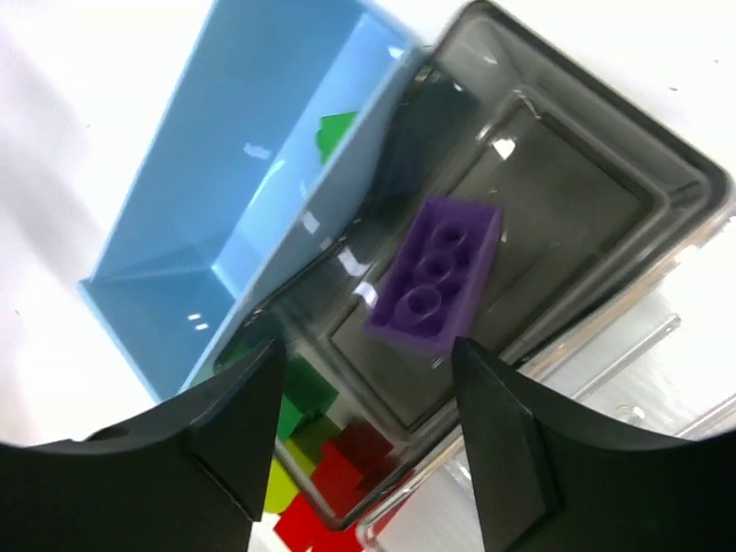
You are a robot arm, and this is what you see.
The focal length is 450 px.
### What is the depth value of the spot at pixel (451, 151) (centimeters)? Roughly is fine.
18

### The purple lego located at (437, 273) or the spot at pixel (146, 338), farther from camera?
spot at pixel (146, 338)

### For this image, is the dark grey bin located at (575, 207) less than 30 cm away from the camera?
Yes.

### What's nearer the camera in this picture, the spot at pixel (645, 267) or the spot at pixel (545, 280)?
spot at pixel (645, 267)

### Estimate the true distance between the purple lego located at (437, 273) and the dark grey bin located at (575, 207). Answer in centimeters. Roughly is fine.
6

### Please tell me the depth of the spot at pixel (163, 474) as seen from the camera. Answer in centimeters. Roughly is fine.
6

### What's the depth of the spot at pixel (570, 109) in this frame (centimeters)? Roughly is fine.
16

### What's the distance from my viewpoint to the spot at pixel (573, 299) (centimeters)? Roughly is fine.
17

